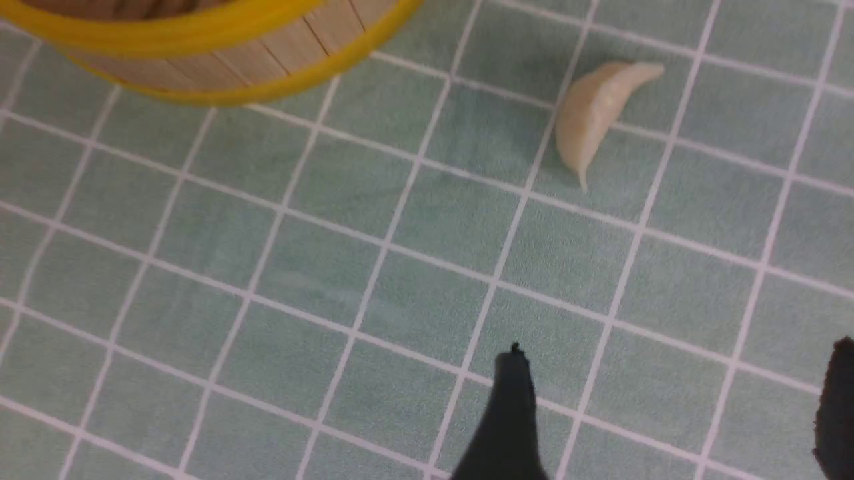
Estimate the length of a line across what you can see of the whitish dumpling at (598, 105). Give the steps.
Actual size ≈ 4.4 cm
Edges: (563, 161), (627, 62)
Apparent size = √((627 − 563)² + (161 − 62)²) = 118 px
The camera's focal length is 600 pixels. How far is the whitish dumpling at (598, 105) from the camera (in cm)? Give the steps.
Depth = focal length × actual size ÷ apparent size = 600 × 4.4 ÷ 118 = 22.4 cm
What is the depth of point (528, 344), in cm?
24.3
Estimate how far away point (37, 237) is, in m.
0.272
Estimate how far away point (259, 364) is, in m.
0.253
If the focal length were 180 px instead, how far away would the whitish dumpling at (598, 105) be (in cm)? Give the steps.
Depth = focal length × actual size ÷ apparent size = 180 × 4.4 ÷ 118 = 6.7 cm
